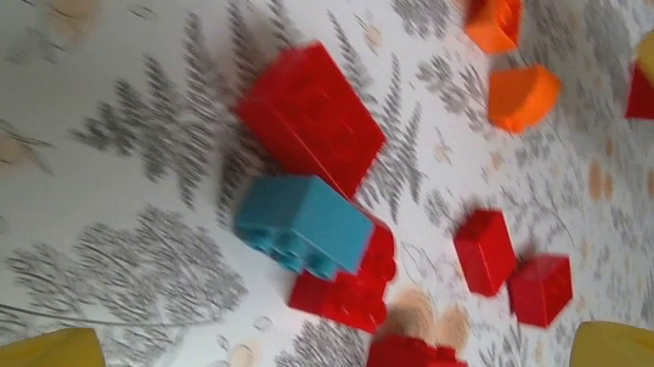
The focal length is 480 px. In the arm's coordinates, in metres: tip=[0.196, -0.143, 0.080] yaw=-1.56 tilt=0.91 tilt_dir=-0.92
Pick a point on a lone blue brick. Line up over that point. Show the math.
Lone blue brick: pixel (302, 225)
Where the gripper would land: (169, 295)
Offset right in the image ≈ 0.026 m
Offset up in the image ≈ 0.021 m
Image right, in the arm's axes = (cos(yaw), sin(yaw)) = (cos(-1.56), sin(-1.56)) = (0.011, -1.000)
Image up, in the arm's axes = (-sin(yaw), cos(yaw)) = (1.000, 0.011)
Move = offset right · image right + offset up · image up = 0.026 · (0.011, -1.000) + 0.021 · (1.000, 0.011) = (0.021, -0.026) m
New position = tip + move = (0.196, -0.143) + (0.021, -0.026) = (0.217, -0.169) m
Length of the move = √(0.021² + (-0.026)²) = 0.033 m
Lined up to begin with (within 0.02 m)? 0.033 ≥ 0.02, so no
